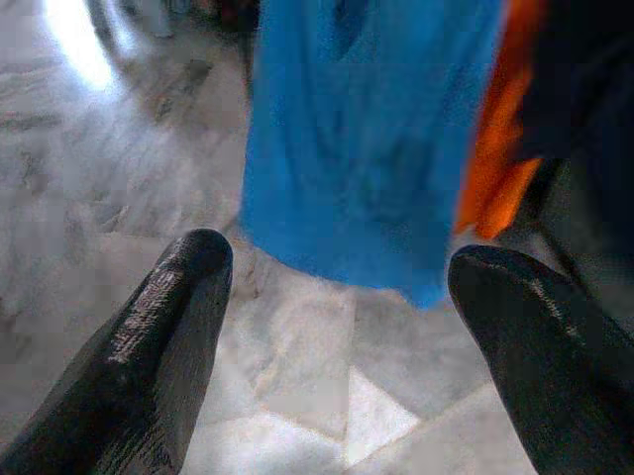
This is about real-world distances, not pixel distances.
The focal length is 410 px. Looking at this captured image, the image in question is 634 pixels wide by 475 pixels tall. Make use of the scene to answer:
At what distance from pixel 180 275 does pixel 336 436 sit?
0.748m

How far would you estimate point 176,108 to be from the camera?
128.1 centimetres

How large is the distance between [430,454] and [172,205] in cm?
80.0

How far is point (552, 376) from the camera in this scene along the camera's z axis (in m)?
0.066

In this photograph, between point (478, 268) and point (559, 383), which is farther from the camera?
point (478, 268)

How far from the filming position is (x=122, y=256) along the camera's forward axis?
92.0cm

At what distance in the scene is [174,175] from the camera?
1.092 metres

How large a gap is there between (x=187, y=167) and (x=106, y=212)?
0.787ft

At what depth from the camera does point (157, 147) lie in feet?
3.800

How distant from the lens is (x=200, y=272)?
0.078 metres

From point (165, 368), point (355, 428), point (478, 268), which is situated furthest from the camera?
point (355, 428)

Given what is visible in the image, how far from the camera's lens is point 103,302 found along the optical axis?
858mm

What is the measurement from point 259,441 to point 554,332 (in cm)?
75.3

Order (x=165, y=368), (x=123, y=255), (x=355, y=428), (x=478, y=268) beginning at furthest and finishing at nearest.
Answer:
(x=123, y=255) > (x=355, y=428) > (x=478, y=268) > (x=165, y=368)

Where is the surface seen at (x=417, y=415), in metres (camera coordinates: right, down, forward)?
(0.177, 0.341, 0.768)

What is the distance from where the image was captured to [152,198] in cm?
103.3

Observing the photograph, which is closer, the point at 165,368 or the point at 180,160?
the point at 165,368

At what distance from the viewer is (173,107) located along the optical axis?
4.210ft

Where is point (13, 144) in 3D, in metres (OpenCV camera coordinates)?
(-0.866, -0.253, 1.122)

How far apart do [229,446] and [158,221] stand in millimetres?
548

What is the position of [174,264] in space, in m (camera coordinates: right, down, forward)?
(-0.029, 0.006, 0.078)

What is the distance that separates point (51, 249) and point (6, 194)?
232 millimetres

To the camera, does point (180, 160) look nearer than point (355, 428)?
No
